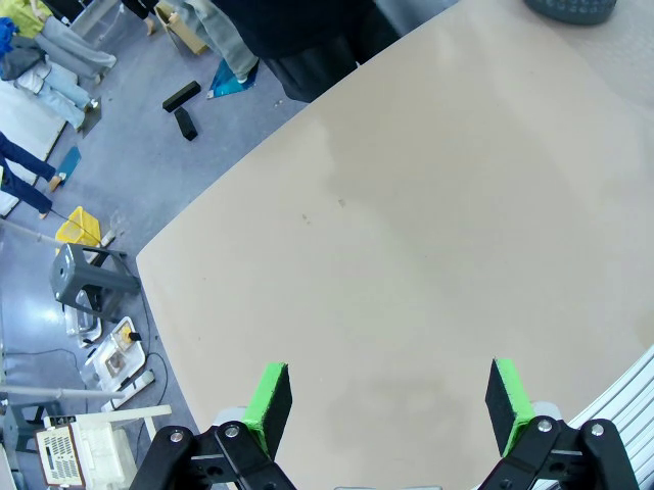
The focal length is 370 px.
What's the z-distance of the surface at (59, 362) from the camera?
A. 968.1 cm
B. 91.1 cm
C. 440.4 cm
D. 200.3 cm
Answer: D.
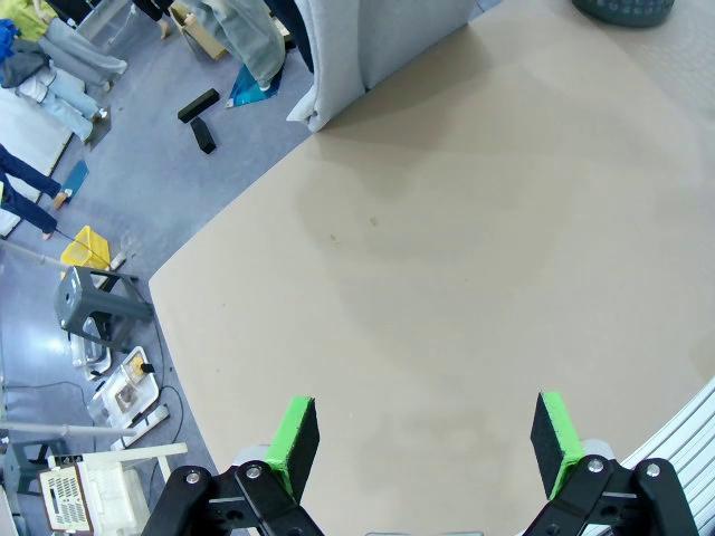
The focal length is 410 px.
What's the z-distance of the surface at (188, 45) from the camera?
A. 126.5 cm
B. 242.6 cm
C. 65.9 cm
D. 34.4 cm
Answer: B.
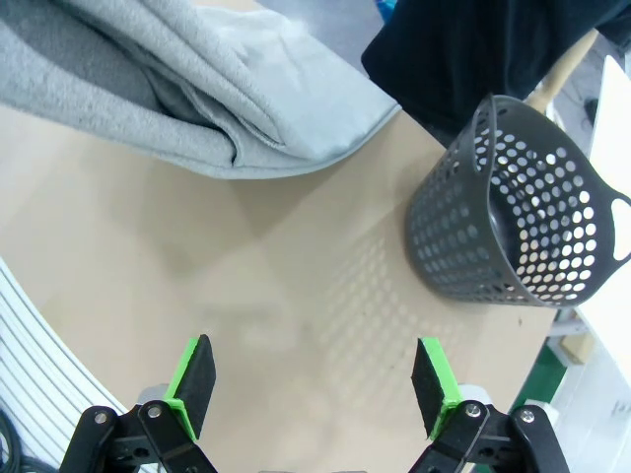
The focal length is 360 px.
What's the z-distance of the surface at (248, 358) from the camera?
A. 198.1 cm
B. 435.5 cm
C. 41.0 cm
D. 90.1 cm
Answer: C.
